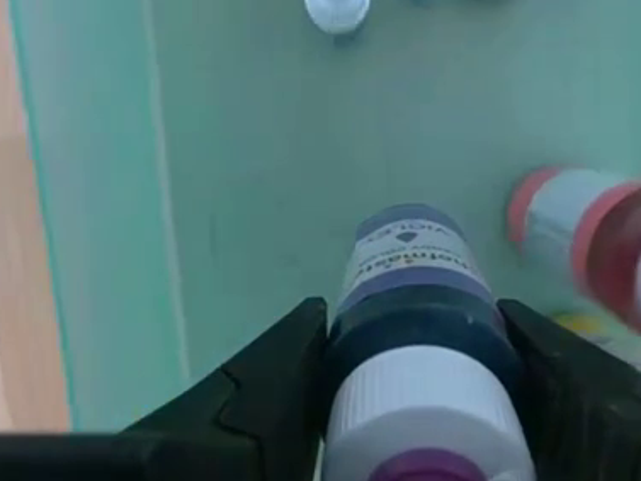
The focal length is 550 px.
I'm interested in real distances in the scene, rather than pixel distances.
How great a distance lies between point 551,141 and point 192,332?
14.2 cm

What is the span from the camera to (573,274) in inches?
5.21

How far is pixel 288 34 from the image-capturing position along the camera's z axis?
0.181 m

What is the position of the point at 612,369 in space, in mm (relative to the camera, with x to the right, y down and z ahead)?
(41, 18, 75)

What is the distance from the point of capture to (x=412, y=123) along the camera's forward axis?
184 millimetres

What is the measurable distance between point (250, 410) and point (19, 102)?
16.8 cm

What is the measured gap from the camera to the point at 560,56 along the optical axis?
0.177m

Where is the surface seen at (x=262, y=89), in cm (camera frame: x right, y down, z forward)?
(-1.9, -5.0, 18.5)

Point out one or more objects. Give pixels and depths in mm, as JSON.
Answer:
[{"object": "food coloring bottle", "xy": [415, 325], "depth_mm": 84}]

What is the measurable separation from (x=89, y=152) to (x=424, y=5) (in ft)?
0.398

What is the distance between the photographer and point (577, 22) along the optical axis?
0.574 feet

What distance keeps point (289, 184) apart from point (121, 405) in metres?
0.104

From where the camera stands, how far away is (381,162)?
18.7 centimetres

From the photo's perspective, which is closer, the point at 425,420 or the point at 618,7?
the point at 425,420

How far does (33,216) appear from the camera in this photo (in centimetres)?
19.7

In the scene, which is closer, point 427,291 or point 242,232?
point 427,291

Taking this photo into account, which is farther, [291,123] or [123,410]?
[123,410]

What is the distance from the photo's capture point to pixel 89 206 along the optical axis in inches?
7.70
